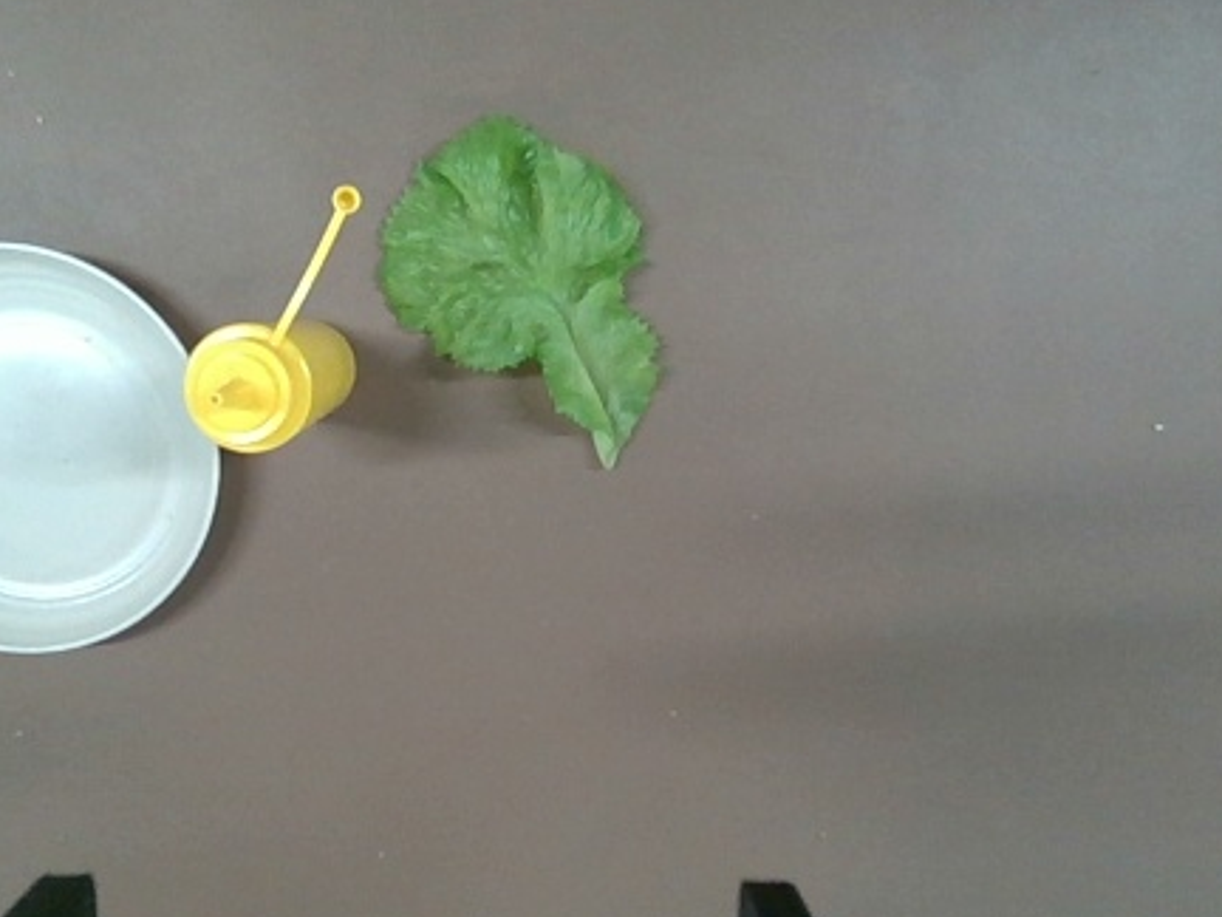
Before the grasp: does the leaf at (513, 236) fit within a 20 centimetres grip aperture? (yes/no) yes
Compare the leaf at (513, 236) with the yellow squeeze bottle: which one is closer to the camera? Answer in a sentence. The yellow squeeze bottle is nearer the lens.
Measure how far the leaf at (513, 236) and the yellow squeeze bottle at (261, 383) are from each other. Answer in cm. Tell me briefly. 17.2 centimetres
